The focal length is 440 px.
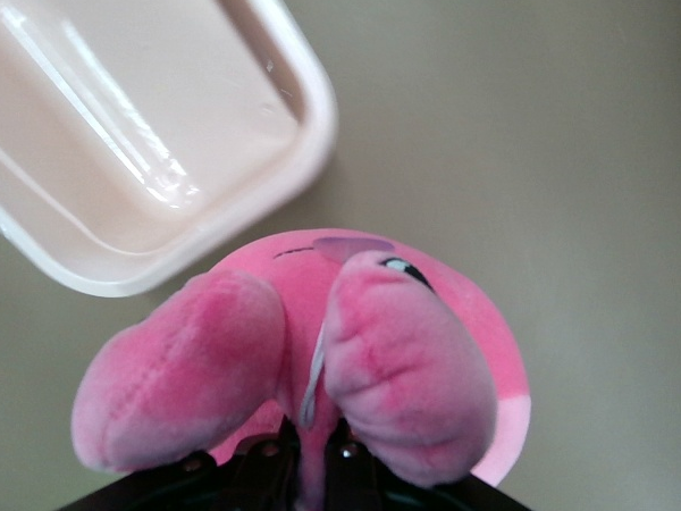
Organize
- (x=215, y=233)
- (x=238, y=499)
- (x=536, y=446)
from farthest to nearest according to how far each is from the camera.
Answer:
(x=536, y=446) > (x=215, y=233) > (x=238, y=499)

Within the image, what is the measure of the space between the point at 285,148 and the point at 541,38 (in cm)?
25.5

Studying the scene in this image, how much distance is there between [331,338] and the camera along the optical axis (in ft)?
0.369

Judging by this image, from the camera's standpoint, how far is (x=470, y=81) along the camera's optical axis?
405mm

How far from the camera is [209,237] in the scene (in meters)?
0.306

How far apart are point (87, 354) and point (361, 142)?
0.384 metres

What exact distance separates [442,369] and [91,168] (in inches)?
16.39

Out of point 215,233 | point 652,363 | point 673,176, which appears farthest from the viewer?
point 652,363

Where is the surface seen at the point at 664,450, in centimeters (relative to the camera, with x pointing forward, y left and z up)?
(55.2, -42.1, -25.3)

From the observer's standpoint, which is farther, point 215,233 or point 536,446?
point 536,446

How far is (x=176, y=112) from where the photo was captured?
40.6cm

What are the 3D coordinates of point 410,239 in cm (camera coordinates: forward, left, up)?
(45.6, -7.3, 1.7)

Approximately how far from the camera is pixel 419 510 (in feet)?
0.342

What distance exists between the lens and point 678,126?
1.377ft

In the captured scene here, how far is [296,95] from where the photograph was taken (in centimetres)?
39.7

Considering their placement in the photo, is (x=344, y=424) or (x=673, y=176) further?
(x=673, y=176)

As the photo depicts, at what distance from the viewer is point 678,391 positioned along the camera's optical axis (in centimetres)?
52.1

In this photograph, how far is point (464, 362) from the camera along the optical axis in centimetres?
10.3

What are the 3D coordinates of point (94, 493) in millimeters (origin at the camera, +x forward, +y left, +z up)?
(101, 57, -55)

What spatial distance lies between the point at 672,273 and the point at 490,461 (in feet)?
1.418

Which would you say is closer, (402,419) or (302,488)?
(402,419)

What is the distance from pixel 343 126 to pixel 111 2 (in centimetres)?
22.3

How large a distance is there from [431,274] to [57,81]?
0.392 meters
